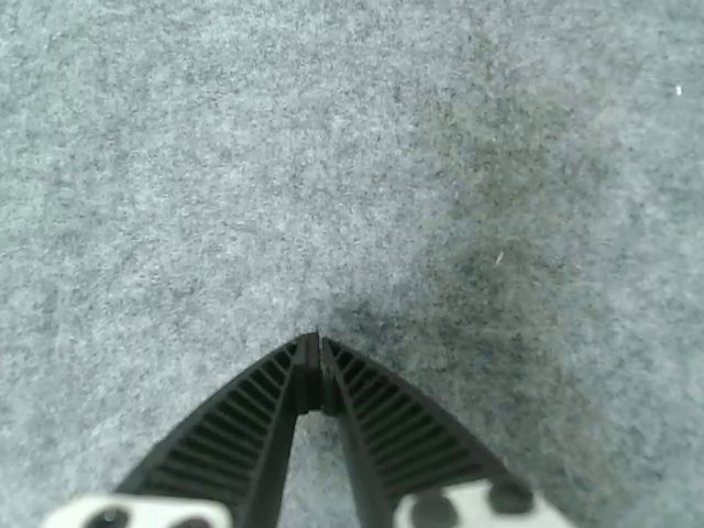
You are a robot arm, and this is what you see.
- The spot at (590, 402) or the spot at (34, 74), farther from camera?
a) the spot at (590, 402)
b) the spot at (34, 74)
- b
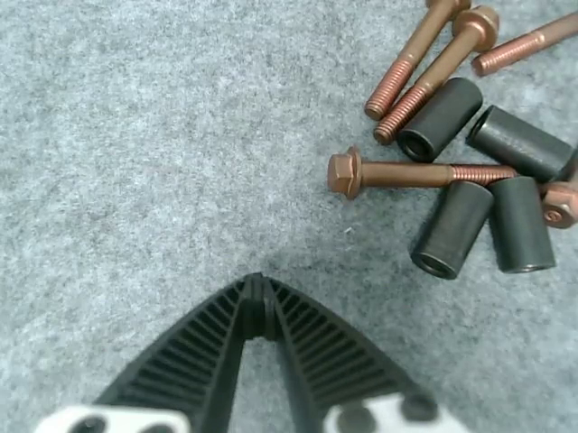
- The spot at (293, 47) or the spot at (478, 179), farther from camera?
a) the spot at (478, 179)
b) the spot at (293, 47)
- b
